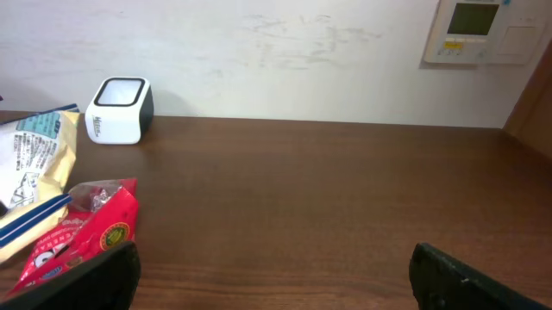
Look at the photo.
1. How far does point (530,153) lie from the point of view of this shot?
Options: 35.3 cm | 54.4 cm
54.4 cm
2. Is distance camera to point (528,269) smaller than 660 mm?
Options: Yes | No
Yes
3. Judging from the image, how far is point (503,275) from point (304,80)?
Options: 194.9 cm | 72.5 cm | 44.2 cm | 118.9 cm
44.2 cm
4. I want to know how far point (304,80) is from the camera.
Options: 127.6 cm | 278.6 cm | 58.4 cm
58.4 cm
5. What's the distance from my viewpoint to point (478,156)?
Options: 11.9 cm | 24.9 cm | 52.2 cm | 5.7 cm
52.2 cm
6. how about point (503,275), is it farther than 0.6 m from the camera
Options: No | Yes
No
